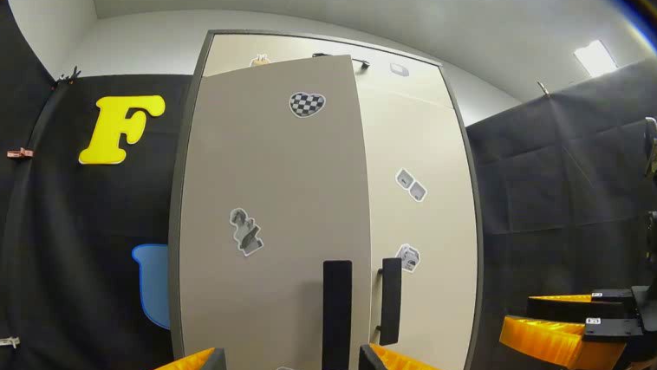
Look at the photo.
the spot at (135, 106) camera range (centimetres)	82.6
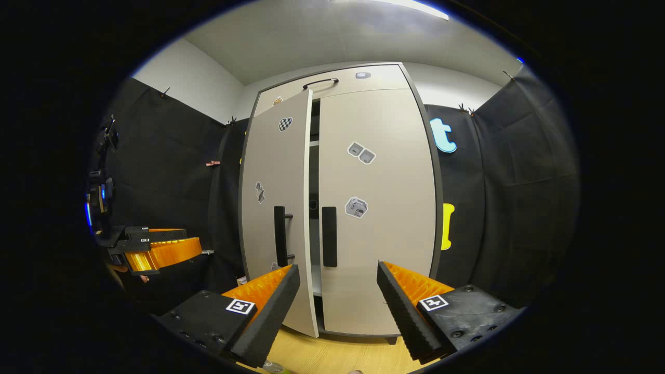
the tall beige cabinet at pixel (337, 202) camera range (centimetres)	34.4
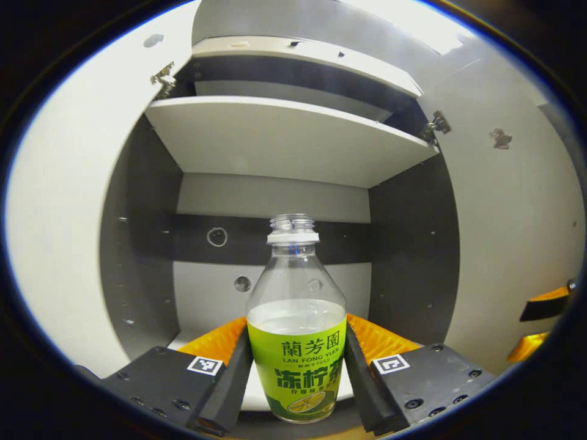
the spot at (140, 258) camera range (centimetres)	22.4
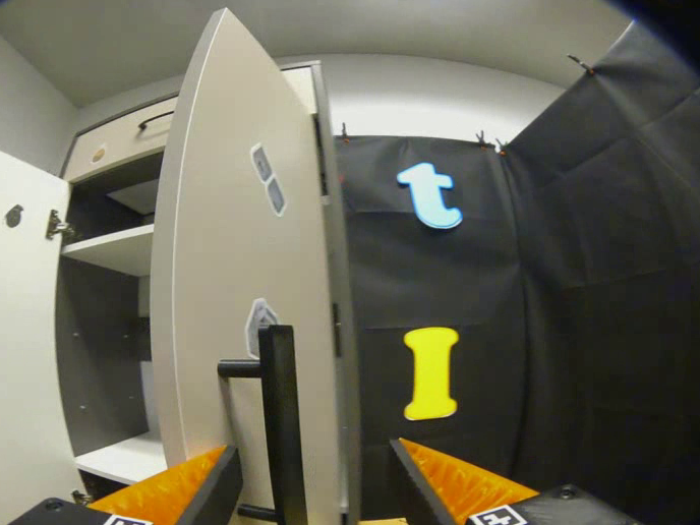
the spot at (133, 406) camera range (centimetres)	53.7
